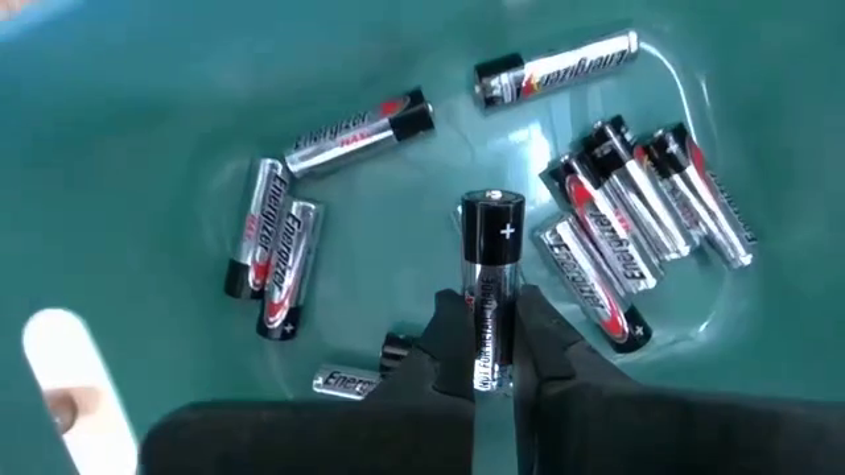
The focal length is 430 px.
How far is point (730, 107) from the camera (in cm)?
13.0
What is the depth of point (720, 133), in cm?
13.4
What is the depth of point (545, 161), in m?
0.143
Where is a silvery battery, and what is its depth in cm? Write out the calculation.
Location: (490, 284)
Opposite edges: (462, 290), (518, 290)
Size in the image = 518 − 462 = 56 px
True size ≈ 1.3 cm
Distance = focal length × true size ÷ size in the image = 430 × 1.3 ÷ 56 = 10.0 cm
